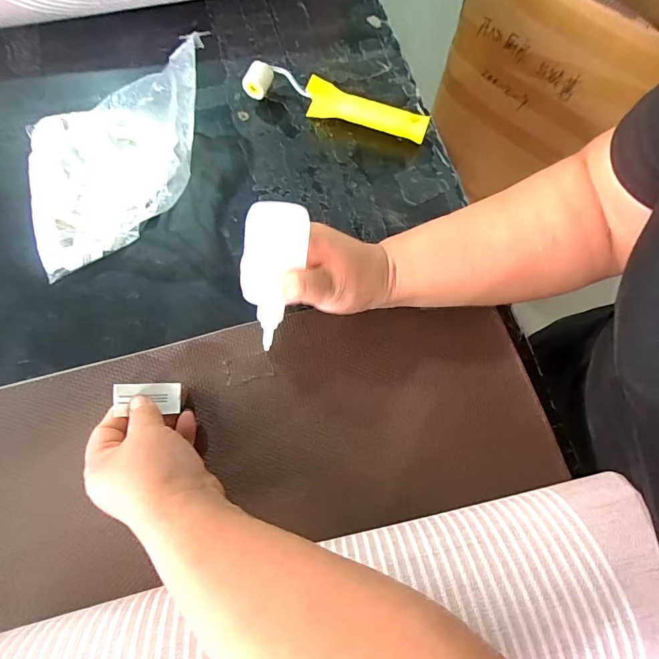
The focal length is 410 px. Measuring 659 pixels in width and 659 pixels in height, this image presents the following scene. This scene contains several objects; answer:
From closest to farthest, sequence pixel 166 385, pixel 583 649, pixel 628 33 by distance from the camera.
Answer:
pixel 583 649 → pixel 166 385 → pixel 628 33

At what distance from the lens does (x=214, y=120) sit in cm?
45.8

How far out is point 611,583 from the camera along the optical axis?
0.239 m

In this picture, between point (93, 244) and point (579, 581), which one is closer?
point (579, 581)

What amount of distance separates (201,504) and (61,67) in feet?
1.761

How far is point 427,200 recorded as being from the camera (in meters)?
0.421

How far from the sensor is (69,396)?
0.344 m

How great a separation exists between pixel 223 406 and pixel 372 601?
0.203 metres

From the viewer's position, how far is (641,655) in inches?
9.03

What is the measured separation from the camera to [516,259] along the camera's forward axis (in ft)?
1.025

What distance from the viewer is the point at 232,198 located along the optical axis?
425mm

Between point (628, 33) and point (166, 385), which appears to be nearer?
point (166, 385)

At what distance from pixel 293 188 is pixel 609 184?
0.278 m

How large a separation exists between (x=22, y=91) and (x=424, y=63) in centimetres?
165.6

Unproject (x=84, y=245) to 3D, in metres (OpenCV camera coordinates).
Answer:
(-0.236, -0.081, 0.392)

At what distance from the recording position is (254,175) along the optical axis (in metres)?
0.433

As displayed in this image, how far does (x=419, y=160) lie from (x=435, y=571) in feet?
1.250

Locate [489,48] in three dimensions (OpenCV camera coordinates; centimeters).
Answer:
(31.3, -55.0, 79.7)

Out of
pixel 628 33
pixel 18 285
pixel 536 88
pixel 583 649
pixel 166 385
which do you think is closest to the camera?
pixel 583 649

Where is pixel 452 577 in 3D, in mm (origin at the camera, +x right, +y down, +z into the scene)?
(76, 153, 251)

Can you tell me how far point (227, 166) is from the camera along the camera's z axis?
43.6 centimetres

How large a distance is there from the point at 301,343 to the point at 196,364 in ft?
0.308
